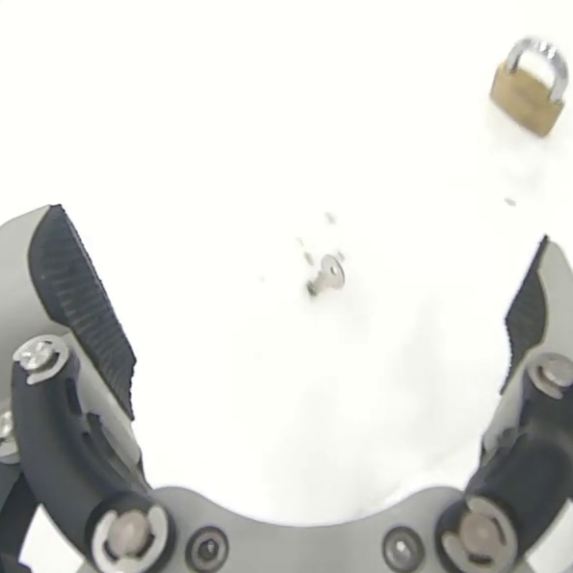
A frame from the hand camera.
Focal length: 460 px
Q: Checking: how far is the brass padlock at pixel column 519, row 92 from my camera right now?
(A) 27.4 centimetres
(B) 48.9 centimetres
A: A
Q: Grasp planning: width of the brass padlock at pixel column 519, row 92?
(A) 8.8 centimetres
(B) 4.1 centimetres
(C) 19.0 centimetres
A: B
